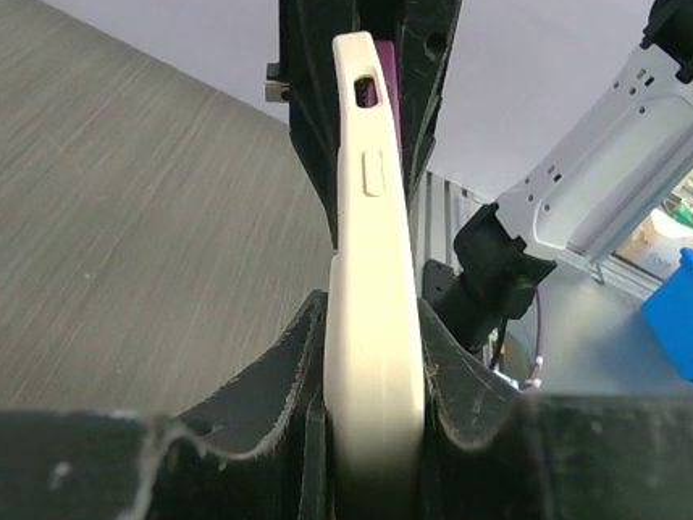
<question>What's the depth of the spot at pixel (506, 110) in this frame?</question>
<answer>841 mm</answer>
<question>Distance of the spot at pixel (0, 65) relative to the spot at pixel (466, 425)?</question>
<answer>708 mm</answer>
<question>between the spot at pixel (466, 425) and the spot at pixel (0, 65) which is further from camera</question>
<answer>the spot at pixel (0, 65)</answer>
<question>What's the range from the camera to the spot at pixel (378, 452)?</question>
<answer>83 mm</answer>
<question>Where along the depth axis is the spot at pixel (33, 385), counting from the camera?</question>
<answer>431 mm</answer>
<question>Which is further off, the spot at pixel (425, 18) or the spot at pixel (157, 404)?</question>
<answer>the spot at pixel (157, 404)</answer>
